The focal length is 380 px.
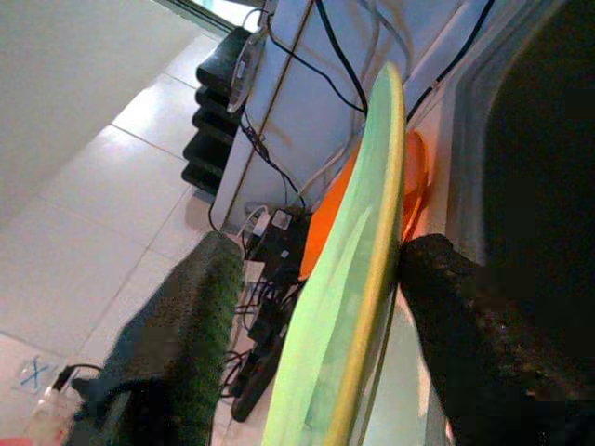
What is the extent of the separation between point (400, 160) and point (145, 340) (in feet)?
0.213

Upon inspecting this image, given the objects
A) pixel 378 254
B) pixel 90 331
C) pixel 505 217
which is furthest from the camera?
pixel 90 331

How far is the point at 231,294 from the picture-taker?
87 millimetres

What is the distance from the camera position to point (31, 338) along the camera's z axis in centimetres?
76.7

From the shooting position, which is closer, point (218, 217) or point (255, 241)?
point (255, 241)

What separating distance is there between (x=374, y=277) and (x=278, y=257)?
68.5 centimetres

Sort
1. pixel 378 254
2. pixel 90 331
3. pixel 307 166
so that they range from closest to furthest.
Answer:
1. pixel 378 254
2. pixel 307 166
3. pixel 90 331

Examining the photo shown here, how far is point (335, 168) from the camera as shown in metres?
0.676

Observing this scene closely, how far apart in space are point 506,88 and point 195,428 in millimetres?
396

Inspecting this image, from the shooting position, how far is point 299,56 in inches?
20.78

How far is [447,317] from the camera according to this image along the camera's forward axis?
74mm

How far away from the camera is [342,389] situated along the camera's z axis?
0.233ft

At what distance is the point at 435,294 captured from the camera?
0.078 meters

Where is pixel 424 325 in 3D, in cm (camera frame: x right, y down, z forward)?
(2.9, 2.5, 8.3)

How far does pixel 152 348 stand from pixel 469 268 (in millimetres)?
64

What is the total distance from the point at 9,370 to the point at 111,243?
31.3 cm

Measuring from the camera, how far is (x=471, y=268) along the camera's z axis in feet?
0.258

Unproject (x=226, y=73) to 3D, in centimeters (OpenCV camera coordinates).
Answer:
(-12.7, -25.6, 66.4)

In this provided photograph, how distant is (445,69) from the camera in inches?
18.96

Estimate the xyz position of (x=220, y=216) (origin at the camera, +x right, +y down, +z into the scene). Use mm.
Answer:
(-191, -1, 928)

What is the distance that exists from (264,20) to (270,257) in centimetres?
43.7

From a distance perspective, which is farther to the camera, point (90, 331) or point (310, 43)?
point (90, 331)

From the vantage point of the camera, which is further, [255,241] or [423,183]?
[255,241]
